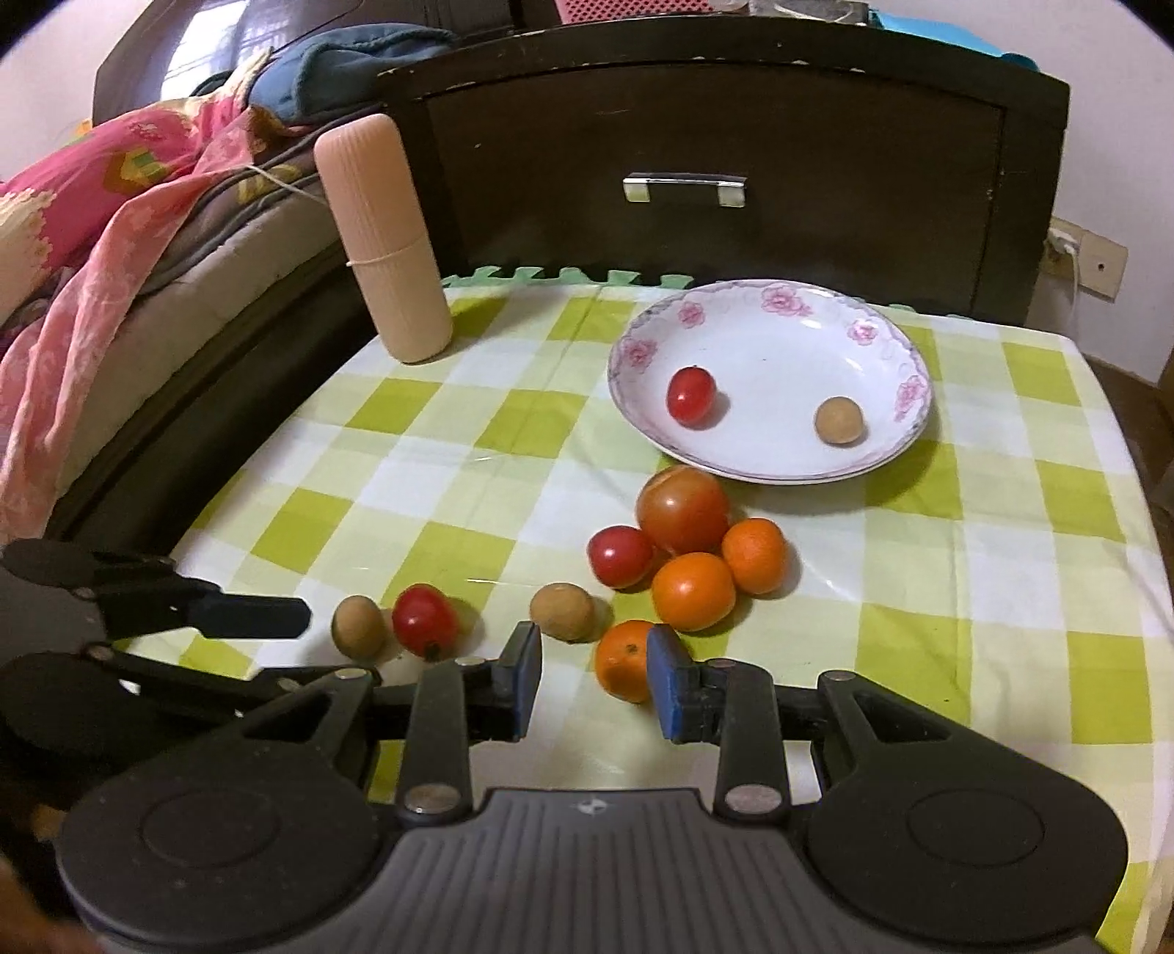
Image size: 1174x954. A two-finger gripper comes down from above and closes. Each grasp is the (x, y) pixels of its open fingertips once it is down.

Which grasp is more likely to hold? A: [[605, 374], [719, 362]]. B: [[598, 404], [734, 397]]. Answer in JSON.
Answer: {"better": "B", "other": "slips"}

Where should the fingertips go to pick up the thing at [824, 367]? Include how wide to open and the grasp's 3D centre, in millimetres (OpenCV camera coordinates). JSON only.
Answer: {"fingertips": [[793, 426], [940, 429]], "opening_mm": 90, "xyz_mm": [154, -46, 273]}

